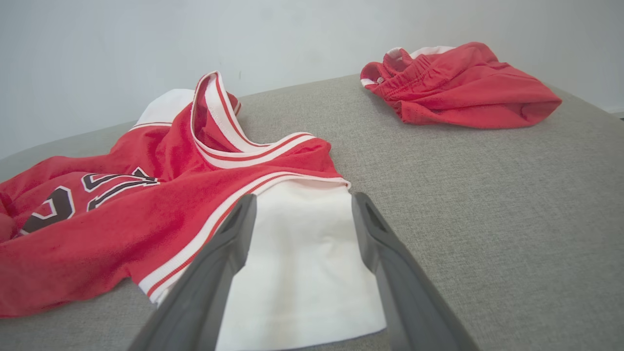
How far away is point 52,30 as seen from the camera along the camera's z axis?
0.47 m

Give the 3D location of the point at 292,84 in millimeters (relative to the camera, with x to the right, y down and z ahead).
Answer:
(-44, -258, 560)

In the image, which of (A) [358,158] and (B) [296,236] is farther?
(A) [358,158]

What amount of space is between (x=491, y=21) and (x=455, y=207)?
581 millimetres

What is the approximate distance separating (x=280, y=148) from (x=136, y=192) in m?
0.11

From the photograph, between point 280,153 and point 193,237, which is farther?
point 280,153

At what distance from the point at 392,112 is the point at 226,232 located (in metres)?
0.23

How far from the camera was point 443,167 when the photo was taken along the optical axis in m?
0.19

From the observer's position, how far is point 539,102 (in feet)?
0.66

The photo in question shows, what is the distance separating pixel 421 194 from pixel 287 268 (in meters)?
0.11

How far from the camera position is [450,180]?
18.0 centimetres

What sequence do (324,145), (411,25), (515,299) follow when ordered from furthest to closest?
(411,25) > (324,145) > (515,299)

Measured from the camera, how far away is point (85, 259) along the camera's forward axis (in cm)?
14.8

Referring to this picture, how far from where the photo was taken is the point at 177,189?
168 millimetres

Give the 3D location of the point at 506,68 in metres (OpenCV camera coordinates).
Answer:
(0.207, -0.133, 0.245)

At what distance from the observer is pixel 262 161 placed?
0.696ft

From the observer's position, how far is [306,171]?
0.18 metres

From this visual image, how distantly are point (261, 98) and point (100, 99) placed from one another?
18.64 inches

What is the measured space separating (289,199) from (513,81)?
9.33 inches

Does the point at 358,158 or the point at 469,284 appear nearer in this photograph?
the point at 469,284

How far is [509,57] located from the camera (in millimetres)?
537

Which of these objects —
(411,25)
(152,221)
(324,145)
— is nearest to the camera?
(152,221)

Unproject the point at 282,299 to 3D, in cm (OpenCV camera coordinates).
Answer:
(-1.7, 6.1, 13.7)
